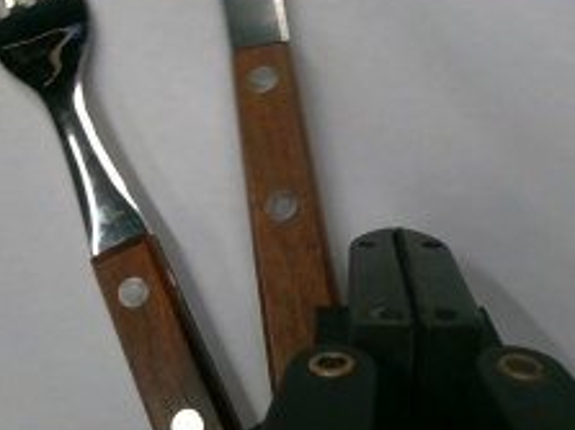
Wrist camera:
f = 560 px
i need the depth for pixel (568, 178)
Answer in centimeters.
11.4
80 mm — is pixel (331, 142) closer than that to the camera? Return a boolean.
false
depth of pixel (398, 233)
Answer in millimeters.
113
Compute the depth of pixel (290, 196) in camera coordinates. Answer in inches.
4.5
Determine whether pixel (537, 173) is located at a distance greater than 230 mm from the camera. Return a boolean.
false
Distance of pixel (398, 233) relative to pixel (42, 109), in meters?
0.082
